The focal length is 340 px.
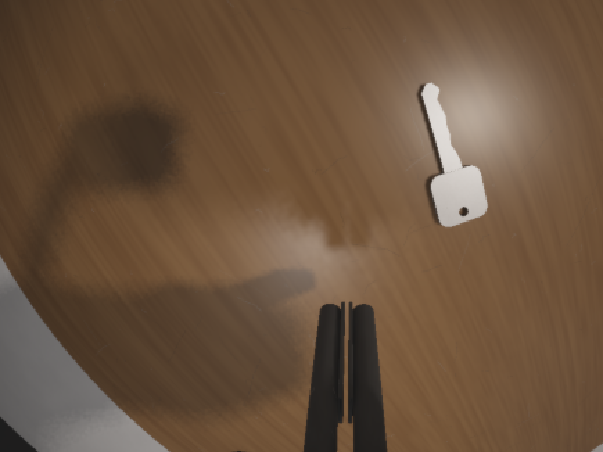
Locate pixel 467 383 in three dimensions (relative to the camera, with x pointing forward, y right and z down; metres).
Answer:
(0.148, 0.085, 0.083)

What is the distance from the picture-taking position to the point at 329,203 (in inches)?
4.92

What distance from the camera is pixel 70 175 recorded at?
0.129 m

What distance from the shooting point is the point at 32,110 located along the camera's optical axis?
0.396 feet

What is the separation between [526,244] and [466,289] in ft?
0.111

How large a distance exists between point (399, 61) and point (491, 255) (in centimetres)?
8.7

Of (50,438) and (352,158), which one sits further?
(50,438)

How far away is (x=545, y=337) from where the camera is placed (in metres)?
0.137

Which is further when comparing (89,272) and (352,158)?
(89,272)

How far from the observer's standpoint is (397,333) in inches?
5.51

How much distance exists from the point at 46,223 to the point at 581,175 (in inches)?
9.98

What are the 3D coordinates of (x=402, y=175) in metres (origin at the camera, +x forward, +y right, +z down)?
(0.120, 0.037, -0.019)

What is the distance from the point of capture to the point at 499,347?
0.140 metres

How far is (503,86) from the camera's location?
0.105m

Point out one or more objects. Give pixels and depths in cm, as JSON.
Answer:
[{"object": "key", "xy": [453, 176], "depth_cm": 11.5}]

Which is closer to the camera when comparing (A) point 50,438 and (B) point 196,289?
(B) point 196,289

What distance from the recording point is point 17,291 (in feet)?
0.507

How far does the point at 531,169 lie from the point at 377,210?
68 mm
